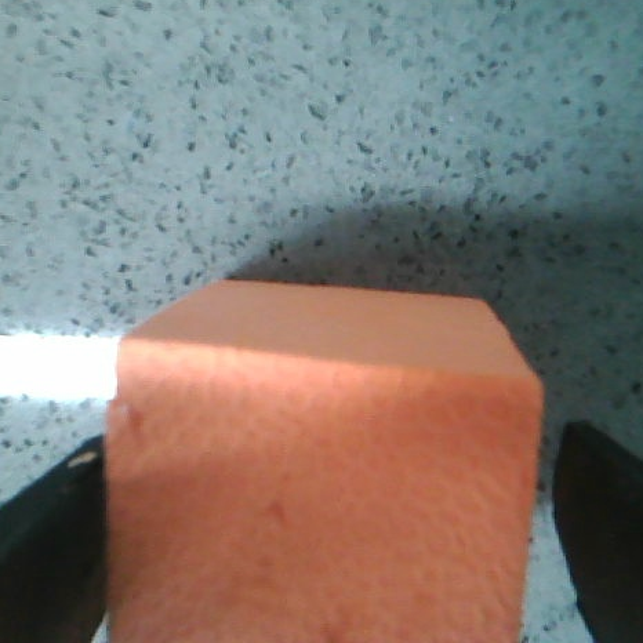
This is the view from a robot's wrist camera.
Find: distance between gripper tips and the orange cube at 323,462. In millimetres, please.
25 millimetres.

